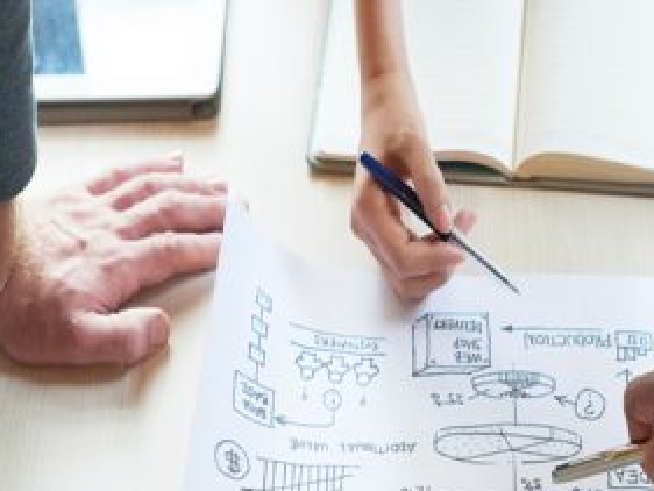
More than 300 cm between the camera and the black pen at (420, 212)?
No.
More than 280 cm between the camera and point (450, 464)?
No.
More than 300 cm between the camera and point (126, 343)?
No.
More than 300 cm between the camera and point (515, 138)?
No.
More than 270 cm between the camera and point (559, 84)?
No.
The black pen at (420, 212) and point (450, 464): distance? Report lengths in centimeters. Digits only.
17.5
